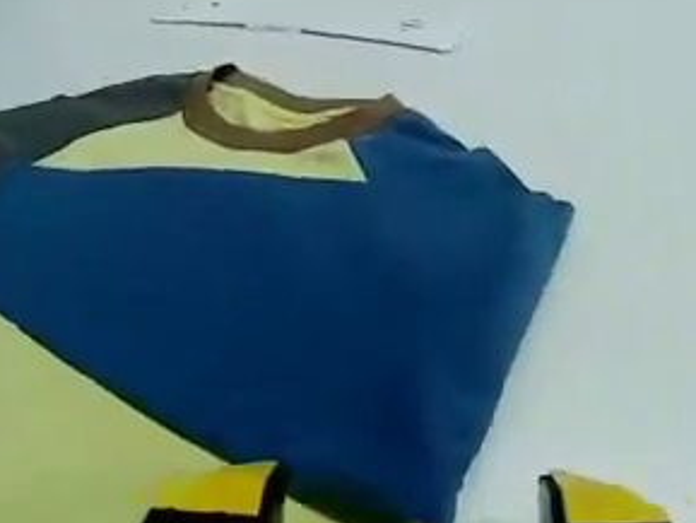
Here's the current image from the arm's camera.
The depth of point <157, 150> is 10.4 in.
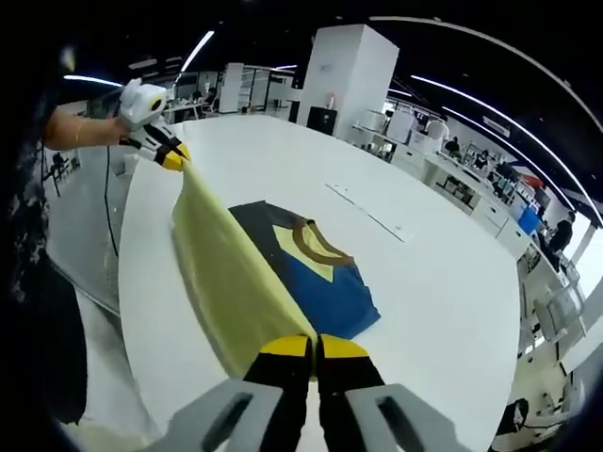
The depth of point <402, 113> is 73.4 in.
